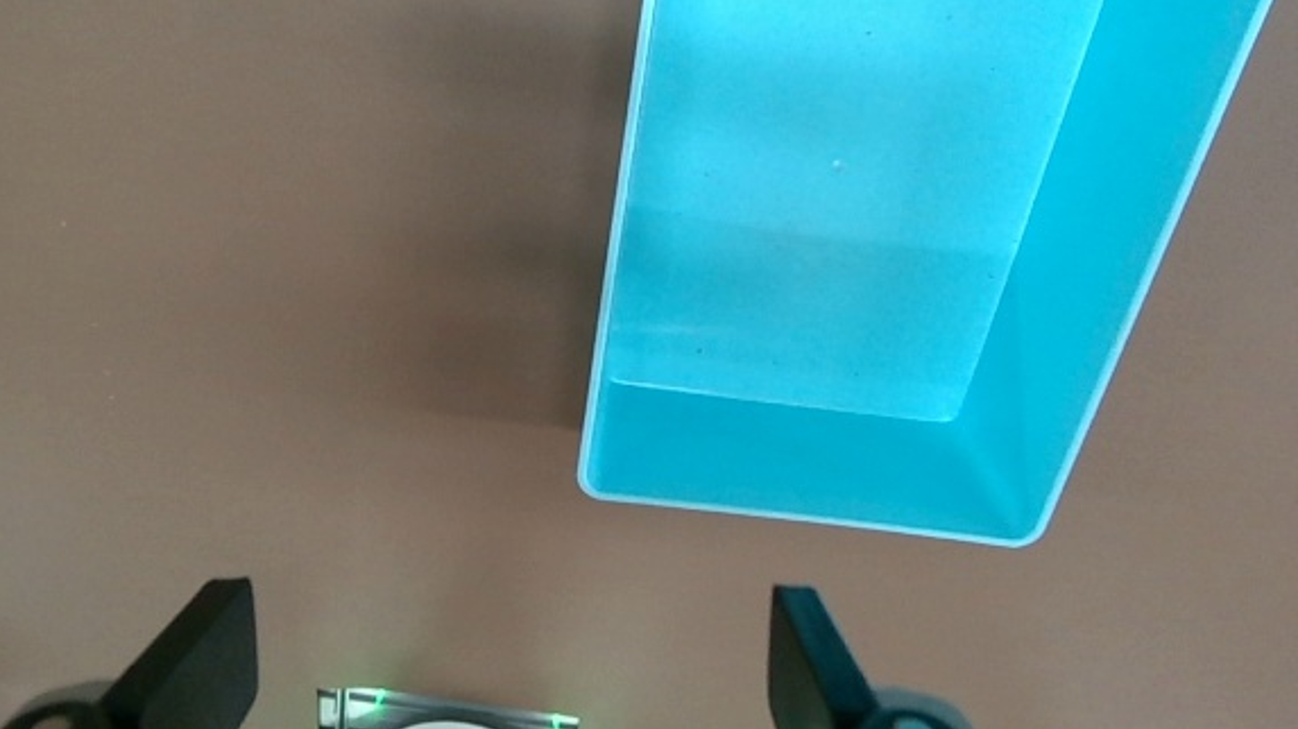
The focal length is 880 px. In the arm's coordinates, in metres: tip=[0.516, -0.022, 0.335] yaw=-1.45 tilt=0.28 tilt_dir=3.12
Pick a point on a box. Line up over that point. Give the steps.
Box: pixel (1090, 252)
Where the gripper would land: (578, 155)
Offset right in the picture ≈ 0.255 m
Offset up in the picture ≈ -0.033 m
Picture right, in the arm's axes = (cos(yaw), sin(yaw)) = (cos(-1.45), sin(-1.45)) = (0.121, -0.993)
Picture up, in the arm's axes = (-sin(yaw), cos(yaw)) = (0.993, 0.121)
Move = offset right × picture right + offset up × picture up = 0.255 × (0.121, -0.993) + (-0.033) × (0.993, 0.121) = (-0.002, -0.257) m
Target = tip + move = (0.516, -0.022) + (-0.002, -0.257) = (0.514, -0.279) m
Length of the move = √((-0.002)² + (-0.257)²) = 0.257 m
Lined up before moving (within 0.02 m)? 0.257 ≥ 0.02, so no
